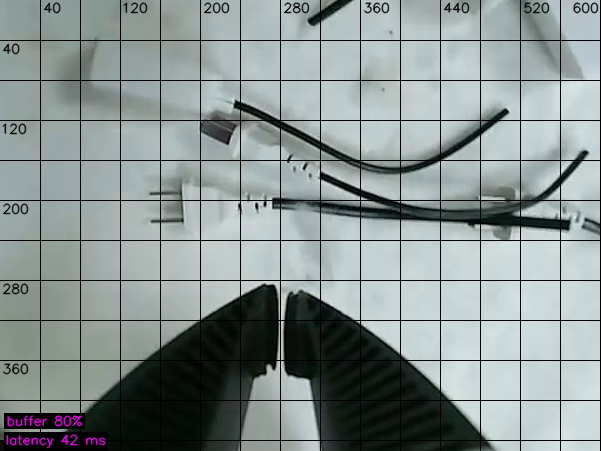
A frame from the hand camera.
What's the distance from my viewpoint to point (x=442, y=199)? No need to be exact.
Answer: 0.25 metres
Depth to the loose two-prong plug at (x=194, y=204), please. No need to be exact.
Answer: 0.25 metres
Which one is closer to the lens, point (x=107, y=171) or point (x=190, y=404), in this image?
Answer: point (x=190, y=404)
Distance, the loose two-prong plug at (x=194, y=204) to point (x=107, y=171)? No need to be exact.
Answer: 0.04 metres
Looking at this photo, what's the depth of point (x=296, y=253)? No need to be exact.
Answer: 0.26 metres
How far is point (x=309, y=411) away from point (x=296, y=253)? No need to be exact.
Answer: 0.08 metres
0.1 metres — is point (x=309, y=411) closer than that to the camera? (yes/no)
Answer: no
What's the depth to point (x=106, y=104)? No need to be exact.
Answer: 0.24 metres
